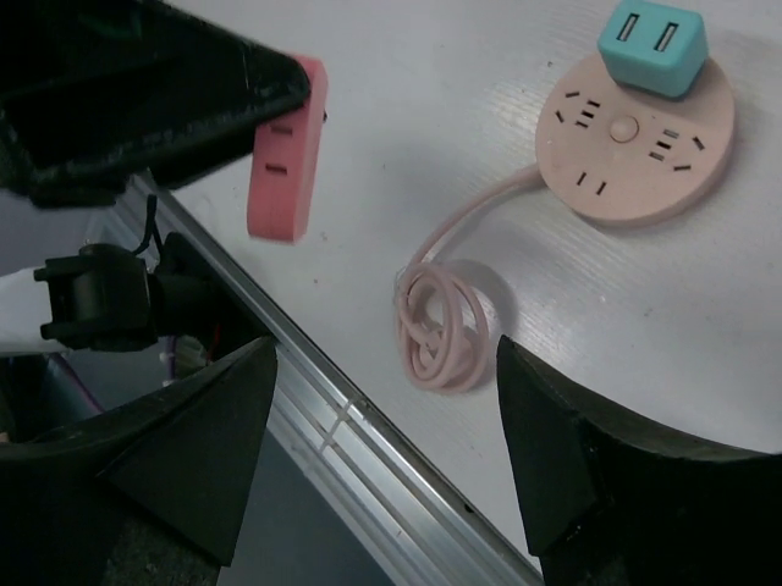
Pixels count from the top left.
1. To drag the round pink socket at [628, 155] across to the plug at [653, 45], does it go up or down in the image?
Up
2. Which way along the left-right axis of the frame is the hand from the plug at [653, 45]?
Left
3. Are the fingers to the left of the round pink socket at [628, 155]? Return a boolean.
True
